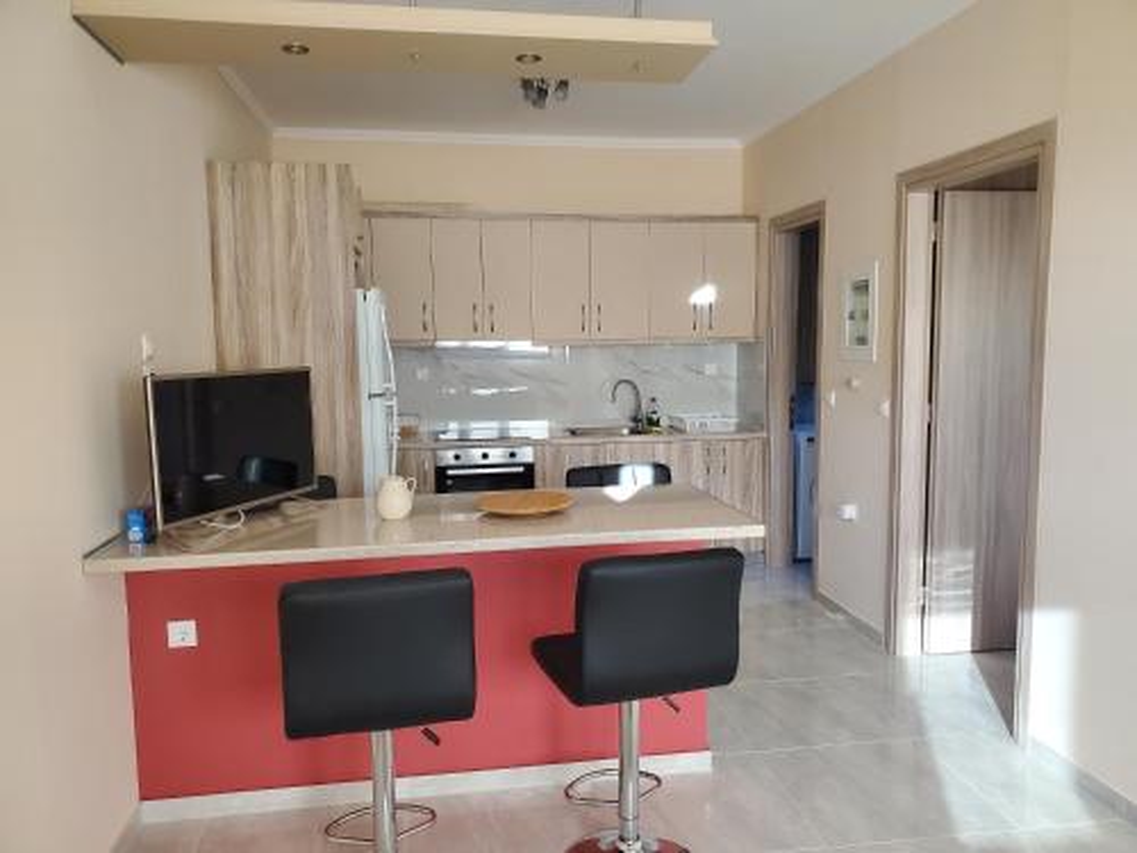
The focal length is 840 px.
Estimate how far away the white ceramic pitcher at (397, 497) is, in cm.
265.4
